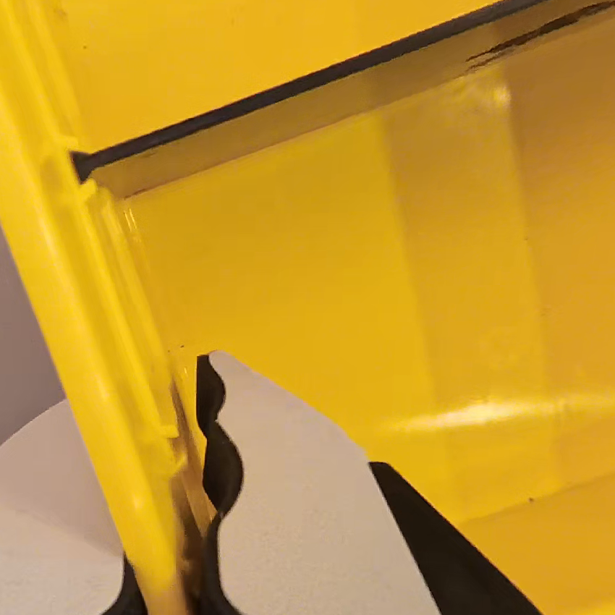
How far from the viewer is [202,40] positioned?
0.15m

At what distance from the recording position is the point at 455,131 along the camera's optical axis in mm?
176

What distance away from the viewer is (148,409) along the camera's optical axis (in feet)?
0.29

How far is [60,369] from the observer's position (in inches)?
2.67

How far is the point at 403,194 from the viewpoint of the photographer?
0.570 feet

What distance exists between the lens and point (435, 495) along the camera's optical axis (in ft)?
0.61

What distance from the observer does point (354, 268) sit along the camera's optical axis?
0.17 metres

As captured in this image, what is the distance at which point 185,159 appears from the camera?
0.13m

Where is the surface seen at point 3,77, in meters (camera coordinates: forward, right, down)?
(0.065, -0.035, -0.026)

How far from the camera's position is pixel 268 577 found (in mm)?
71
